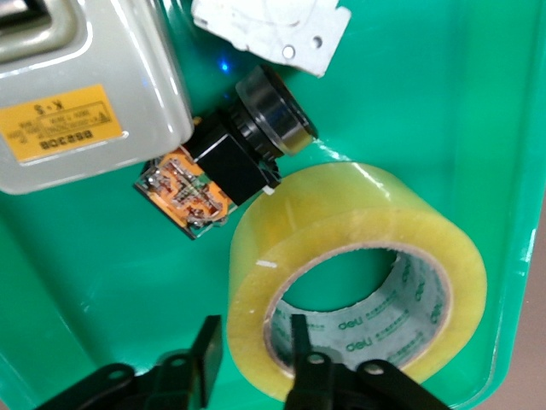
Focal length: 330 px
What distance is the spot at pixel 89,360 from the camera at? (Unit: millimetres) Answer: Approximately 185 millimetres.
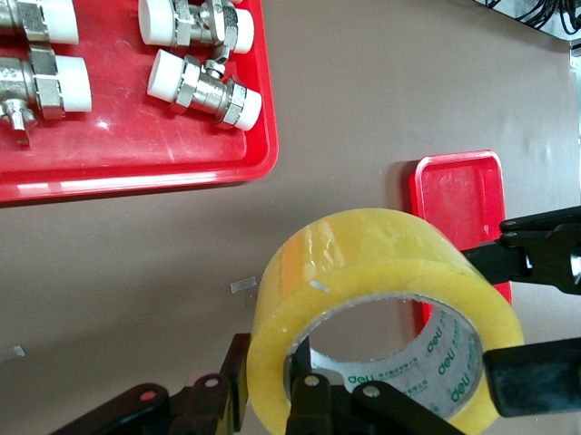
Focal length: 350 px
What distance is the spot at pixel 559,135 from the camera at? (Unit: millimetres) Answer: Approximately 918 millimetres.
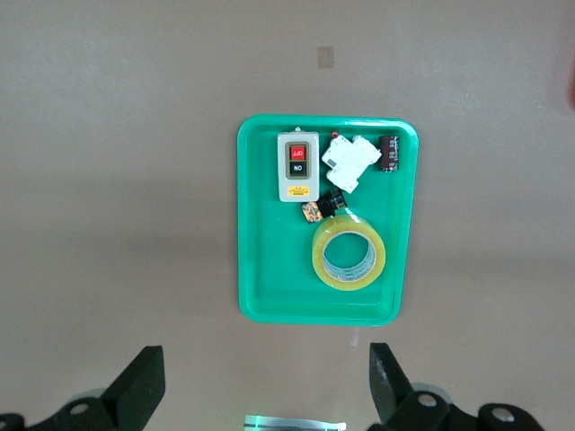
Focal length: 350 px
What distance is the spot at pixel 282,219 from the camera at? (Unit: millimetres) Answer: Approximately 561 millimetres.
